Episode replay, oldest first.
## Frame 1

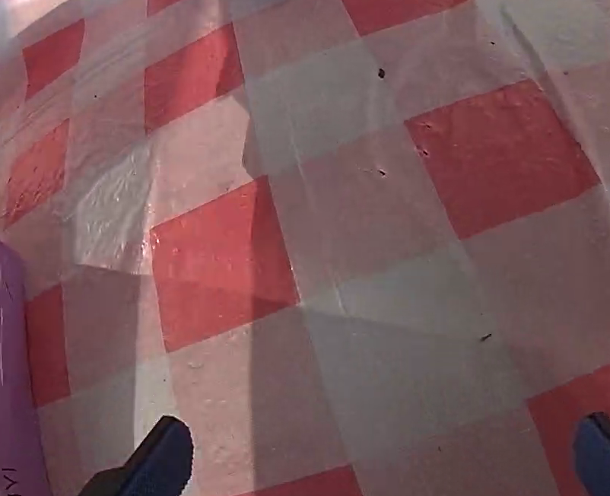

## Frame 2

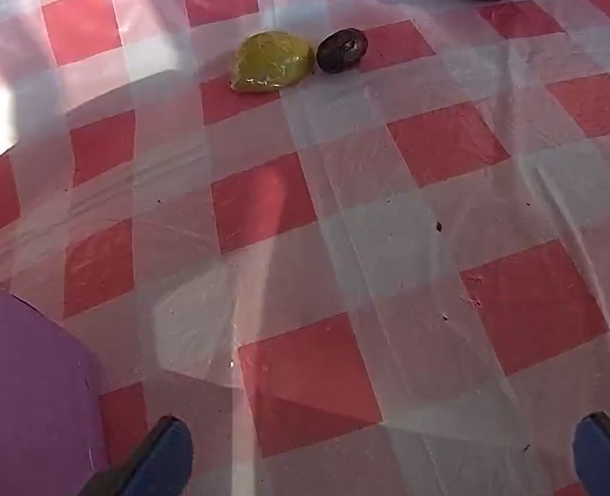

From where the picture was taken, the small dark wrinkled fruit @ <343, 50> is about 29 cm away.
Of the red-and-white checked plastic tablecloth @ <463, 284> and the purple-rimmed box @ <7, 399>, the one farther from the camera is the red-and-white checked plastic tablecloth.
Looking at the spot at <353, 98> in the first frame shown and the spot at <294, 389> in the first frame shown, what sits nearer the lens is the spot at <294, 389> in the first frame shown.
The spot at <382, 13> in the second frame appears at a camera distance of 35 cm.
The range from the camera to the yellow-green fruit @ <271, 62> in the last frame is 31 cm.
